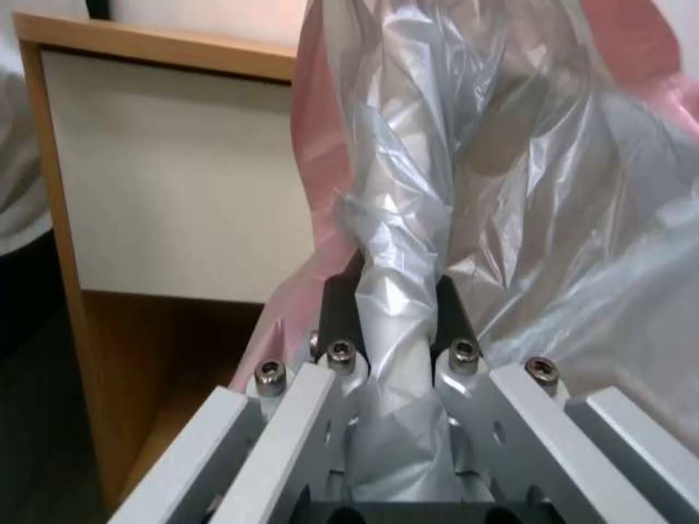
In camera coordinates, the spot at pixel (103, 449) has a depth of 14.2 inches.
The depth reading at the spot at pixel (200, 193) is 11.1 inches.
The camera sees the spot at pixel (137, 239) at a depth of 11.5 inches.
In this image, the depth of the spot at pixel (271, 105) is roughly 10.4 inches.
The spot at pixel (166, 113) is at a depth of 10.3 inches.
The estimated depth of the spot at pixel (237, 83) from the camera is 10.2 inches.
